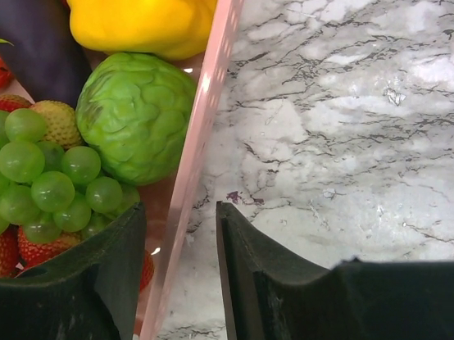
From the camera's view, which of the two is not the rightmost: the yellow pepper at (144, 7) or the purple eggplant?

the purple eggplant

Want the purple eggplant farther from the image centre? Push it from which side, left or right?

right

Pulling the yellow pepper at (144, 7) toward the side edge of the photo it's closest to: right or left?

left

If the camera wanted to lean toward the green lumpy fruit at (135, 114), which way would it lean, left or right?

left

